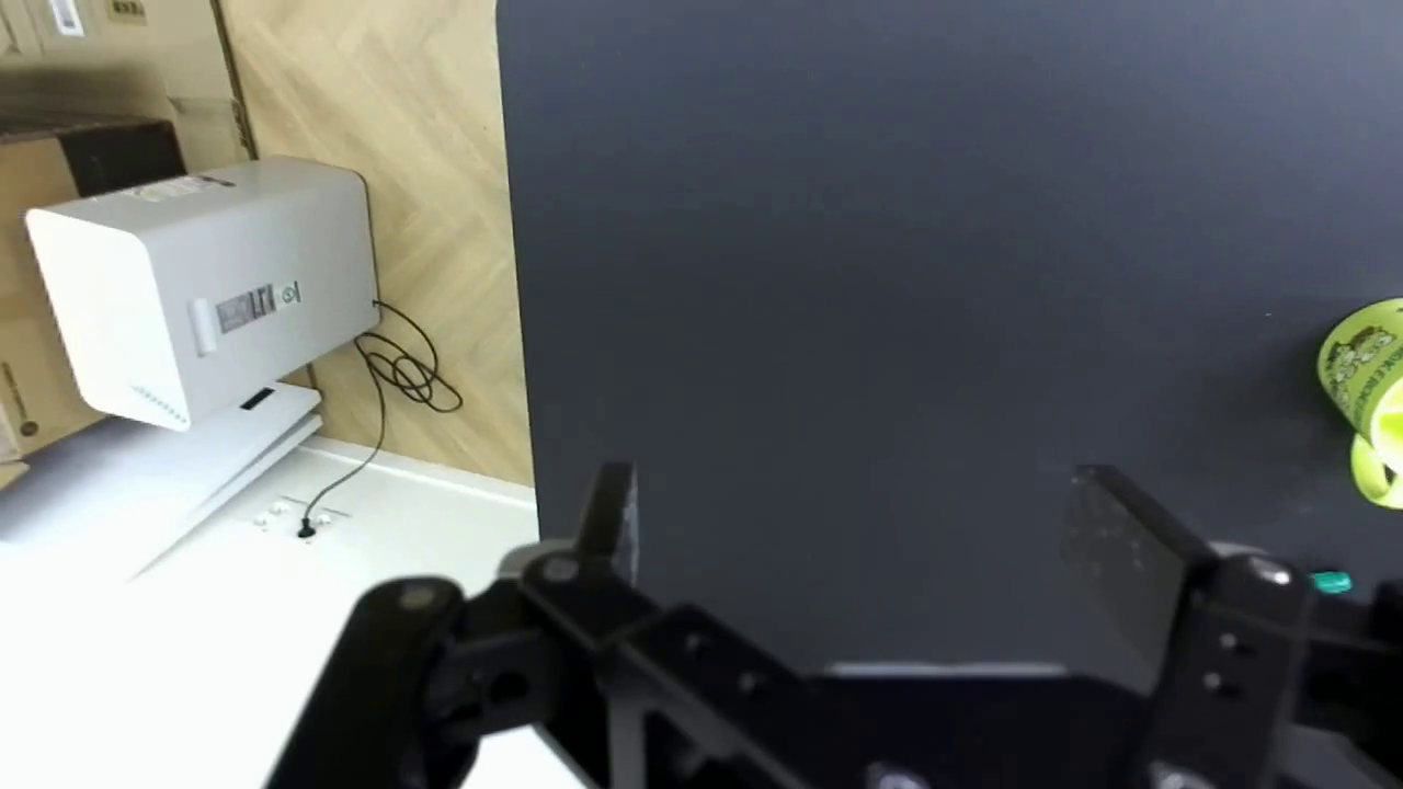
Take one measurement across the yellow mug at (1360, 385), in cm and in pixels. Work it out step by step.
Real size ≈ 11.9 cm
Opposite edges: (1360, 310), (1360, 489)
Size in the image = 489 − 310 = 179 px
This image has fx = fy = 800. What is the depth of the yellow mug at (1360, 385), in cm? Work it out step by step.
Depth = focal length × real size ÷ size in the image = 800 × 11.9 ÷ 179 = 53.2 cm
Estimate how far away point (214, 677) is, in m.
1.405
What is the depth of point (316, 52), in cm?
164.3
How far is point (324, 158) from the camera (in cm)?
174.9
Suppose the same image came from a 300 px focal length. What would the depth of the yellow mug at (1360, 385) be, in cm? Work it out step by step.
Depth = focal length × real size ÷ size in the image = 300 × 11.9 ÷ 179 = 19.9 cm
